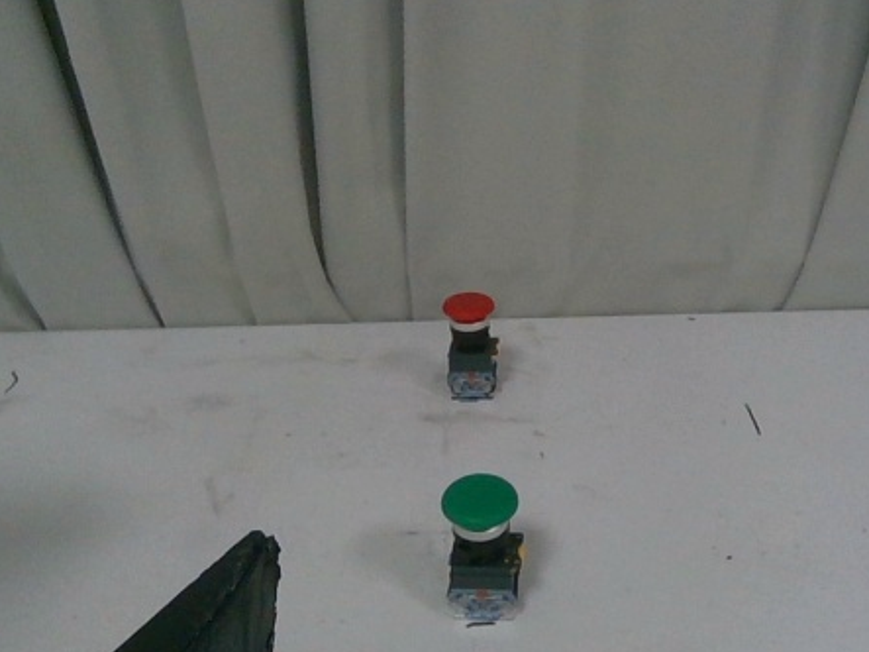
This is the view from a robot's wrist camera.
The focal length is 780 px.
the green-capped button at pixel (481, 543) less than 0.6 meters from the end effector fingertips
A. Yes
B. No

A

